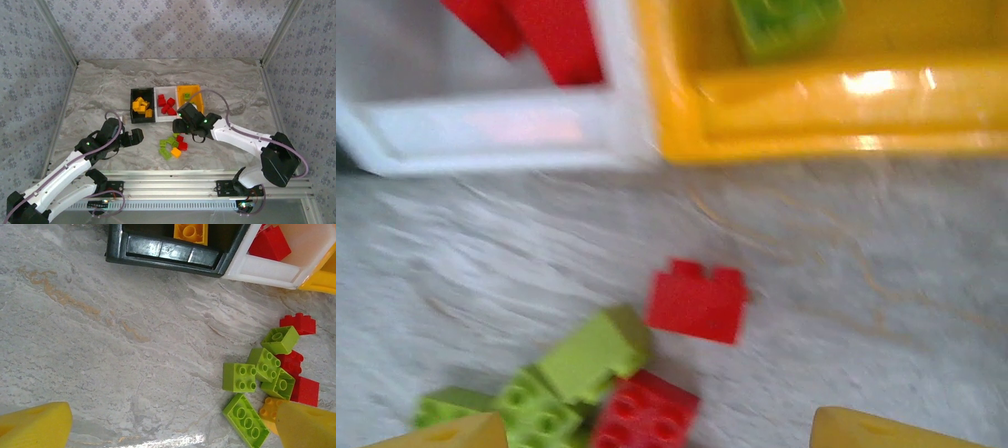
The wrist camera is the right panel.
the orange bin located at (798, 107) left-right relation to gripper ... right
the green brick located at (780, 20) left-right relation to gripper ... right
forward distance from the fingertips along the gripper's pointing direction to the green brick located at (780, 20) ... 95 mm
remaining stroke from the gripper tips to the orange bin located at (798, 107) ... 65 mm
